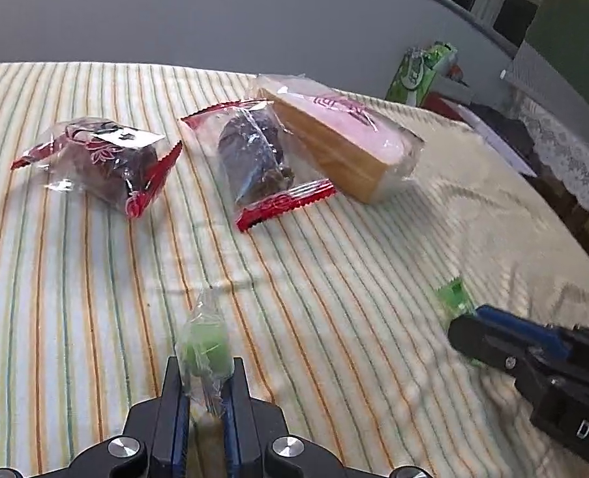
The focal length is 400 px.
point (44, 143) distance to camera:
15 cm
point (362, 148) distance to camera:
23 cm
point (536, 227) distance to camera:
36 cm
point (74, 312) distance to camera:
12 cm
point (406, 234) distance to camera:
24 cm
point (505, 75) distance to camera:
106 cm
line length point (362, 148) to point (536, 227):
25 cm
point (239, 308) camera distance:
15 cm
